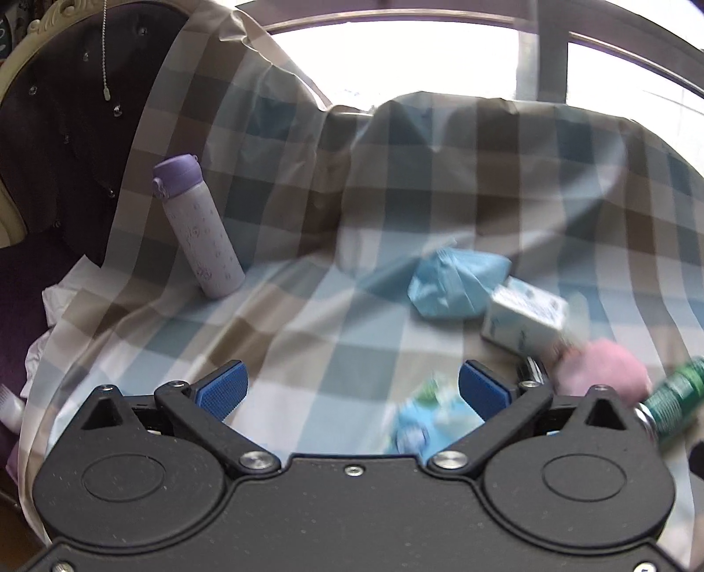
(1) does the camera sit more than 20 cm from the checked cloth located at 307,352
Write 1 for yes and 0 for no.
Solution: 1
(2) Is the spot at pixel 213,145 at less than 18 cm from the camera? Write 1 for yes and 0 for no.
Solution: 0
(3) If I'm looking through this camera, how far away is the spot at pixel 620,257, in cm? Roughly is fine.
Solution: Close to 34 cm.
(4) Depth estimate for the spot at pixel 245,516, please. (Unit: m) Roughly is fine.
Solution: 0.04 m from the camera.
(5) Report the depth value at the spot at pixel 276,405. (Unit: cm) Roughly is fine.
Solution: I'd say 27 cm.
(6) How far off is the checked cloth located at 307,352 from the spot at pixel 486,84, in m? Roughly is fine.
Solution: Best guess: 0.59 m.
